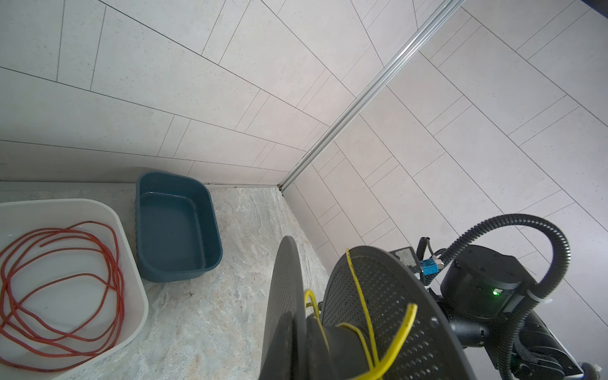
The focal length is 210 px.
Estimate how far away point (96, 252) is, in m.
0.386
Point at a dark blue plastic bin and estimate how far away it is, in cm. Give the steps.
Location: (178, 234)
Endpoints: (176, 175), (180, 280)
Apparent size = sqrt((180 - 176)^2 + (280 - 175)^2) = 105 px
Actual size ≈ 24.9 cm
Depth = focal length * actual size / apparent size = 210 * 24.9 / 105 = 49.8 cm
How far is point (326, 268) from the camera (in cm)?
91.9
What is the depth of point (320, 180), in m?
0.913
